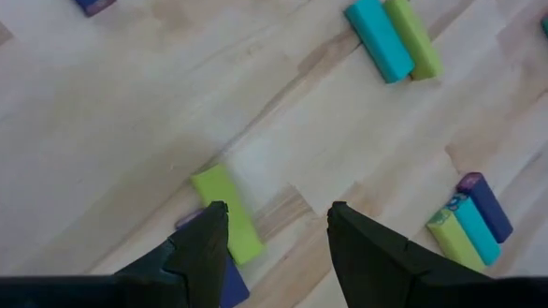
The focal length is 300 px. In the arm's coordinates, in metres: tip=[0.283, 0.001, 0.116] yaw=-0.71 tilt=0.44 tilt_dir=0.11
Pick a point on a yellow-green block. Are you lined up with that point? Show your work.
Yellow-green block: at (212, 182)
Where the gripper would land: (216, 183)
Offset right in the picture ~ -0.003 m
Offset up in the picture ~ 0.001 m
Picture right, in the arm's axes = (cos(yaw), sin(yaw)) = (cos(-0.71), sin(-0.71)) = (0.758, -0.652)
Picture up, in the arm's axes = (-sin(yaw), cos(yaw)) = (0.652, 0.758)
Move = offset right * picture right + offset up * picture up = -0.003 * (0.758, -0.652) + 0.001 * (0.652, 0.758) = (-0.002, 0.003) m
Target = tip + move = (0.283, 0.001) + (-0.002, 0.003) = (0.281, 0.004) m
Distance to move = sqrt((-0.002)**2 + 0.003**2) = 0.004 m
Lined up (within 0.02 m)? 0.004 < 0.02, so yes
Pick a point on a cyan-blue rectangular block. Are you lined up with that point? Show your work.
Cyan-blue rectangular block: at (366, 14)
Where the gripper would land: (216, 183)
Offset right in the picture ~ 0.122 m
Offset up in the picture ~ 0.135 m
Picture right, in the arm's axes = (cos(yaw), sin(yaw)) = (cos(-0.71), sin(-0.71)) = (0.758, -0.652)
Picture up, in the arm's axes = (-sin(yaw), cos(yaw)) = (0.652, 0.758)
Move = offset right * picture right + offset up * picture up = 0.122 * (0.758, -0.652) + 0.135 * (0.652, 0.758) = (0.180, 0.023) m
Target = tip + move = (0.283, 0.001) + (0.180, 0.023) = (0.463, 0.024) m
Distance to move = sqrt(0.180**2 + 0.023**2) = 0.181 m
Lined up (within 0.02 m)? 0.181 >= 0.02, so no
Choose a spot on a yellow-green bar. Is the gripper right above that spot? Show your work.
Yellow-green bar: at (445, 227)
Where the gripper would land: (216, 183)
Offset right in the picture ~ 0.219 m
Offset up in the picture ~ -0.049 m
Picture right, in the arm's axes = (cos(yaw), sin(yaw)) = (cos(-0.71), sin(-0.71)) = (0.758, -0.652)
Picture up, in the arm's axes = (-sin(yaw), cos(yaw)) = (0.652, 0.758)
Move = offset right * picture right + offset up * picture up = 0.219 * (0.758, -0.652) + (-0.049) * (0.652, 0.758) = (0.134, -0.180) m
Target = tip + move = (0.283, 0.001) + (0.134, -0.180) = (0.417, -0.179) m
Distance to move = sqrt(0.134**2 + (-0.180)**2) = 0.224 m
Lined up (within 0.02 m)? 0.224 >= 0.02, so no
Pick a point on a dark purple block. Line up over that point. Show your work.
Dark purple block: at (474, 186)
Where the gripper would land: (216, 183)
Offset right in the picture ~ 0.251 m
Offset up in the picture ~ -0.011 m
Picture right, in the arm's axes = (cos(yaw), sin(yaw)) = (cos(-0.71), sin(-0.71)) = (0.758, -0.652)
Picture up, in the arm's axes = (-sin(yaw), cos(yaw)) = (0.652, 0.758)
Move = offset right * picture right + offset up * picture up = 0.251 * (0.758, -0.652) + (-0.011) * (0.652, 0.758) = (0.183, -0.172) m
Target = tip + move = (0.283, 0.001) + (0.183, -0.172) = (0.466, -0.171) m
Distance to move = sqrt(0.183**2 + (-0.172)**2) = 0.251 m
Lined up already (within 0.02 m)? 0.251 >= 0.02, so no
